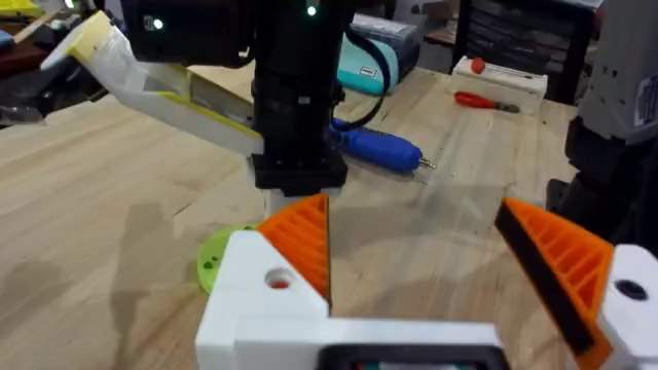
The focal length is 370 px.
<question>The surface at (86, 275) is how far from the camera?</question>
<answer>0.334 metres</answer>
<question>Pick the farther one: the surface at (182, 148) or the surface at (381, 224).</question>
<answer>The surface at (182, 148)</answer>
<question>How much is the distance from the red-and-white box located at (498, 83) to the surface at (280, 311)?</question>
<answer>0.794 metres</answer>
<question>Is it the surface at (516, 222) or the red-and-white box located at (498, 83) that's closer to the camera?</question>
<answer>The surface at (516, 222)</answer>
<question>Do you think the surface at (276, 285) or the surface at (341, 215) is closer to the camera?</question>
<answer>The surface at (276, 285)</answer>
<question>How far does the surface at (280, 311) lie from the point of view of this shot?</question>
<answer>0.094 metres</answer>
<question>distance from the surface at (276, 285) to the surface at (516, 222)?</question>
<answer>0.101 metres</answer>
